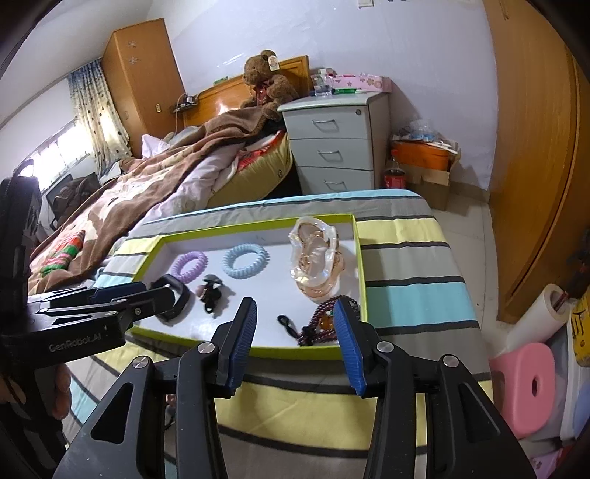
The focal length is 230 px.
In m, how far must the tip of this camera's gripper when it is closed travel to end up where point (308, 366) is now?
0.069

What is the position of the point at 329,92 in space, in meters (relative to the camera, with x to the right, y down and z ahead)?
(0.172, -0.742, 0.891)

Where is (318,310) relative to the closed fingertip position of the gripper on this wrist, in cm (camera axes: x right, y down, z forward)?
(2.0, 1.8, 6.3)

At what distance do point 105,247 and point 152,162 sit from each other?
98.2 cm

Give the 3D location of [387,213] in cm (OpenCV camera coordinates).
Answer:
(12.4, -4.5, 28.1)

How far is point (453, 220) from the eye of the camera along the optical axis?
3.043 feet

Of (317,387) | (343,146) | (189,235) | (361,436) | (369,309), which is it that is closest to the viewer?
(361,436)

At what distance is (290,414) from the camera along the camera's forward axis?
13.6 cm

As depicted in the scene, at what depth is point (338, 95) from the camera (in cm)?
86.0

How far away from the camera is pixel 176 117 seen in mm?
1758

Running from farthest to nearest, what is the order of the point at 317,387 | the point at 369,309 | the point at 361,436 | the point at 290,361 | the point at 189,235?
the point at 189,235 → the point at 369,309 → the point at 290,361 → the point at 317,387 → the point at 361,436

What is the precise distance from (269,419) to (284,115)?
3.389 feet

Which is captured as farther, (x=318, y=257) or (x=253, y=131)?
(x=253, y=131)

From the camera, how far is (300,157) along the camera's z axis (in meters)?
1.005

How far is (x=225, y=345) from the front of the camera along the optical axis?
0.253ft

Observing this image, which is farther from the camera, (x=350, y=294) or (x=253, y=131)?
(x=253, y=131)

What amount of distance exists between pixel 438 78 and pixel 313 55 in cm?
72.2

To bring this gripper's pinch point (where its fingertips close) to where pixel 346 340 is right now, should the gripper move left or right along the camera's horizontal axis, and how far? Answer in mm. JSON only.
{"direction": "right", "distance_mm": 21}

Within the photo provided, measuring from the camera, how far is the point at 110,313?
8.7cm

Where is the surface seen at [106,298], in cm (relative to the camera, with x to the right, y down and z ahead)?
(-16.3, 4.4, 14.4)

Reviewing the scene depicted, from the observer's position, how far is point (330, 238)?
0.691 feet

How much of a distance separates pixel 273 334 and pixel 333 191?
0.941m

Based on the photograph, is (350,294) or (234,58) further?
(234,58)

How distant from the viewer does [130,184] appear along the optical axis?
3.430ft

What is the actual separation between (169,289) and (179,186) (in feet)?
2.162

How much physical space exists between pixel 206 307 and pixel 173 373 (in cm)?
16.2

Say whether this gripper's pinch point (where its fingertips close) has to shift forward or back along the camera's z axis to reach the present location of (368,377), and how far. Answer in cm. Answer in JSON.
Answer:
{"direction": "back", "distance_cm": 6.3}
